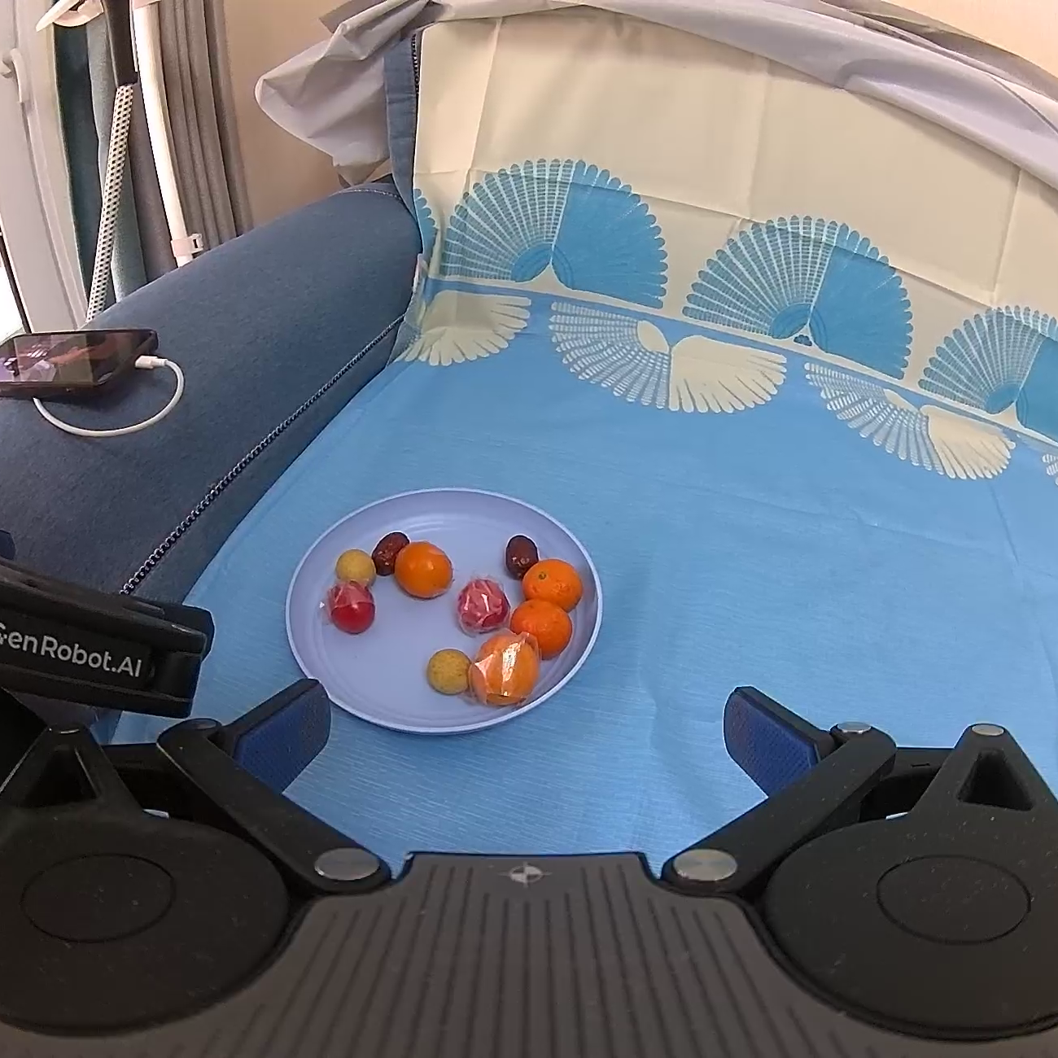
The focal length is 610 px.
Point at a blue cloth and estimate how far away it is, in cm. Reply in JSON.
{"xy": [761, 545], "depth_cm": 45.2}
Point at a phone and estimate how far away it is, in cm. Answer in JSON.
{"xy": [74, 361], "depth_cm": 31.9}
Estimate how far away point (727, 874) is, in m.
0.056
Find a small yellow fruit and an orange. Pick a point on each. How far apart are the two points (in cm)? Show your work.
Small yellow fruit: pixel (354, 563), depth ≈ 40.1 cm
Orange: pixel (539, 618), depth ≈ 36.1 cm
Difference across the image ≈ 12.8 cm
Depth difference = 40.1 - 36.1 = 4.0 cm
Distance = √(difference across the image² + depth difference²) = √(12.8² + 4.0²) = 13.4 cm
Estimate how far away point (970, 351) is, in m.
0.568
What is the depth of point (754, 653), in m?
0.379
